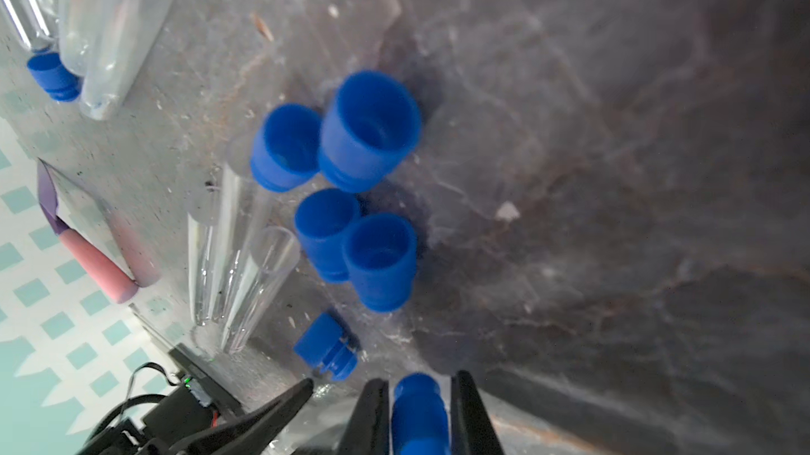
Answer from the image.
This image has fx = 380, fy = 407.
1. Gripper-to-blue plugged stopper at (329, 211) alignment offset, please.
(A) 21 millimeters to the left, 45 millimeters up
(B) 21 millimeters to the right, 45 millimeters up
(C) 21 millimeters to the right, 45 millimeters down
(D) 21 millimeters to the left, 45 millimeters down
A
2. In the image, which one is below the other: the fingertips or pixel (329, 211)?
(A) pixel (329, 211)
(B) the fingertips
B
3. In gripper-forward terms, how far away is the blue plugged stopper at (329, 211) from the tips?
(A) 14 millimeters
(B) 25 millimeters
A
